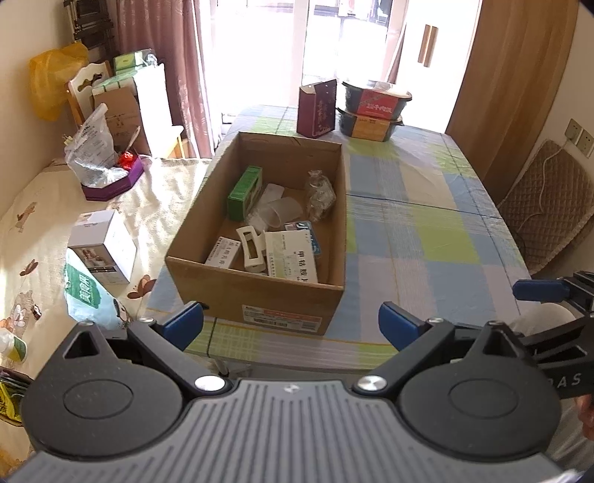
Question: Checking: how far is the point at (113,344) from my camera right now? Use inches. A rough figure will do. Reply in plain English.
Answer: Relative to the camera, the point at (113,344) sits at a depth of 3 inches.

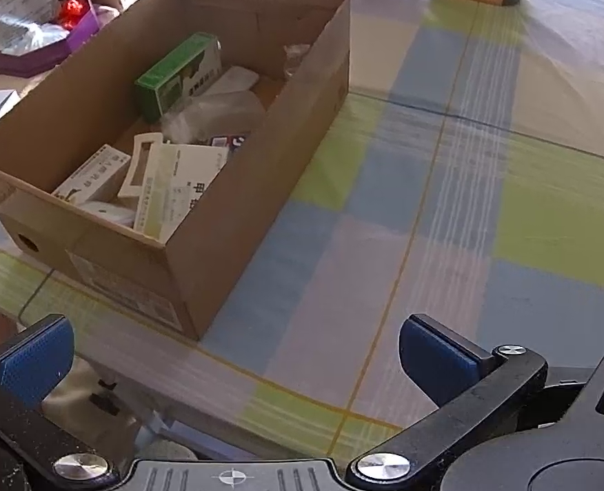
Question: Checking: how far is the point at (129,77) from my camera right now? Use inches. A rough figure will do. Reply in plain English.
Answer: Relative to the camera, the point at (129,77) sits at a depth of 20 inches.

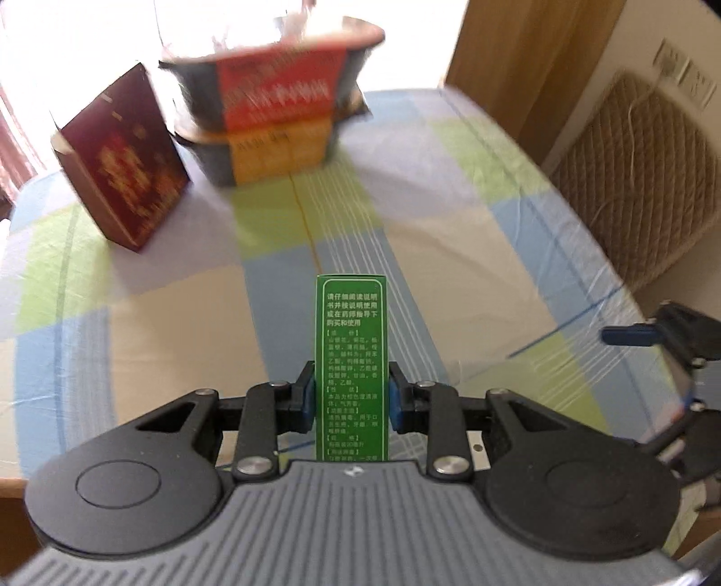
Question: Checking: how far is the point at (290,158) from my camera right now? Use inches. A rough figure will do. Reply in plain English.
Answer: Relative to the camera, the point at (290,158) sits at a depth of 13 inches.

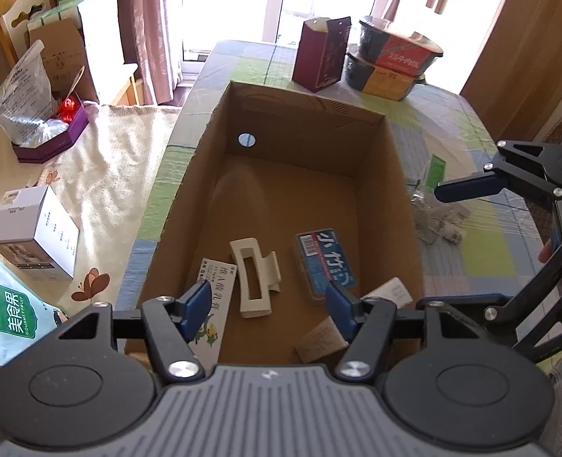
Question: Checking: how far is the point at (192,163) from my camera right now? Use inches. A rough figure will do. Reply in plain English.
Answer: Relative to the camera, the point at (192,163) sits at a depth of 10 inches.

